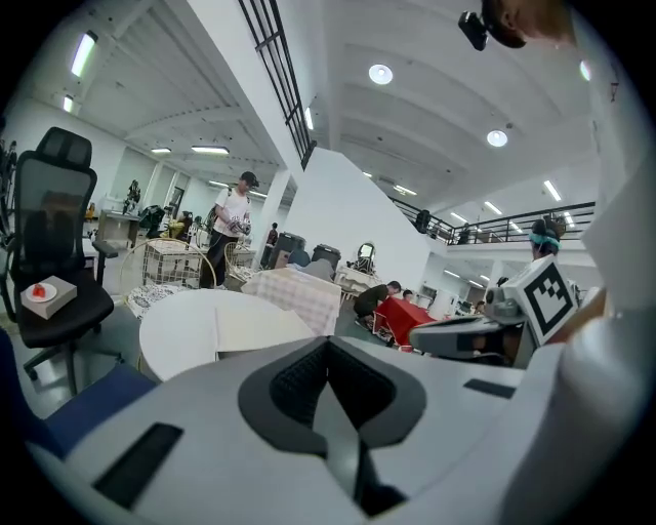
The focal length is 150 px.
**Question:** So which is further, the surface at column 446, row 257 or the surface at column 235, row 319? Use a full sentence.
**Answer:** From the camera's viewpoint, the farther of the surface at column 446, row 257 and the surface at column 235, row 319 is the surface at column 446, row 257.

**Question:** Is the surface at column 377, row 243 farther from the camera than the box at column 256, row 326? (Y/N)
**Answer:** Y

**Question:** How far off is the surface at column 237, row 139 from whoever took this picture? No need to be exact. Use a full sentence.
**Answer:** The depth at the surface at column 237, row 139 is 2.5 meters.

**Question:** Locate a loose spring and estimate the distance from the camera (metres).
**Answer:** This photo doesn't show any loose spring.

